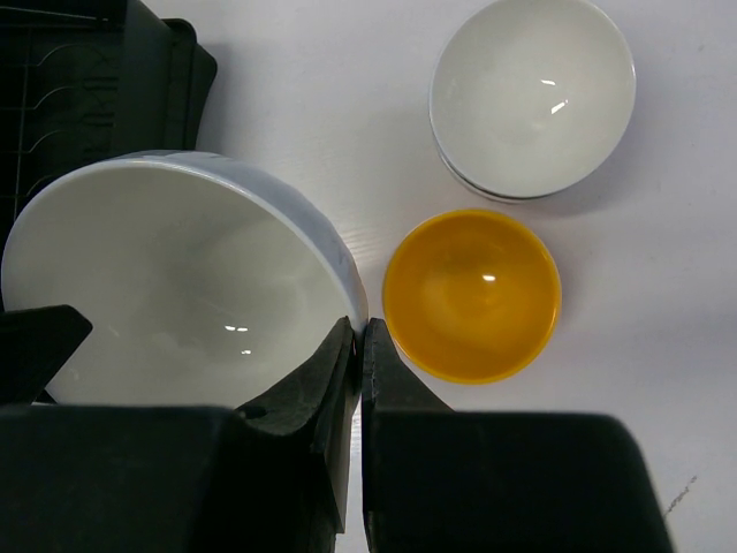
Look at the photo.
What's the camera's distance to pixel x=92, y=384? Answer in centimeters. ~16.5 centimeters
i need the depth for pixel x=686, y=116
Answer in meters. ~0.330 meters
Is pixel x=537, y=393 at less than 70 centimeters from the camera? yes
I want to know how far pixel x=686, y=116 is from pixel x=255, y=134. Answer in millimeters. ~338 millimeters
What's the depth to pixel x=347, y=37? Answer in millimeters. ~376 millimeters
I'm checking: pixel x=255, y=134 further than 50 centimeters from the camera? no
